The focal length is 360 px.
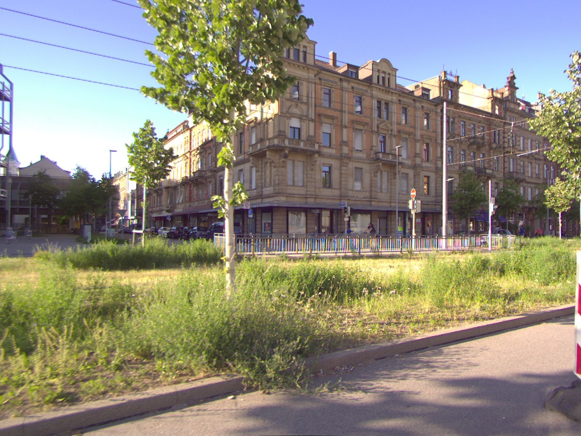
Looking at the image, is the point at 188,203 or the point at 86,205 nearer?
the point at 86,205

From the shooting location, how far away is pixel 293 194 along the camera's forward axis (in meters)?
33.8

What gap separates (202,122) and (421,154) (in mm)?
42158

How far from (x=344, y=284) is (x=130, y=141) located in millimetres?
10914

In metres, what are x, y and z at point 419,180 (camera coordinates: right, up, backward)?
(15.76, 4.46, -43.05)

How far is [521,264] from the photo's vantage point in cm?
1012

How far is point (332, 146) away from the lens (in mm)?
36132

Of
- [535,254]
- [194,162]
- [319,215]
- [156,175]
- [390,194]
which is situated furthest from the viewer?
[194,162]

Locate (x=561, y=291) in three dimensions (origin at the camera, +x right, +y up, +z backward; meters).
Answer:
(5.29, -1.37, -6.78)

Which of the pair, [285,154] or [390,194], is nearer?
[285,154]

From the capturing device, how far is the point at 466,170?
1552 inches

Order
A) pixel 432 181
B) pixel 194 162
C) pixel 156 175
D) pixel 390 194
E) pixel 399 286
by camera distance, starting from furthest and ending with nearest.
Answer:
pixel 194 162
pixel 432 181
pixel 390 194
pixel 156 175
pixel 399 286

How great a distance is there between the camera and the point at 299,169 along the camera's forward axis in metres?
34.5

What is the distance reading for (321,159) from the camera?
35.6 metres

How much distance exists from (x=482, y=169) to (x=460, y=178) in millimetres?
11116

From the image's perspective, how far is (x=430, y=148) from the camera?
44143 millimetres

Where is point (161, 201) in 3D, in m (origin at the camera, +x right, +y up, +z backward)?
(-23.58, 2.88, -66.41)

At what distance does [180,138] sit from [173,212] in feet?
37.6

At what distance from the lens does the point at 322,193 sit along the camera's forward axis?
35.4 metres

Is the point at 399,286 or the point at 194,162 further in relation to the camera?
the point at 194,162

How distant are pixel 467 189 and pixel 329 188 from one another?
1597 centimetres

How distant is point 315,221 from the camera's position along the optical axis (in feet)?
124

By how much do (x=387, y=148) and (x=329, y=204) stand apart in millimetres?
11856
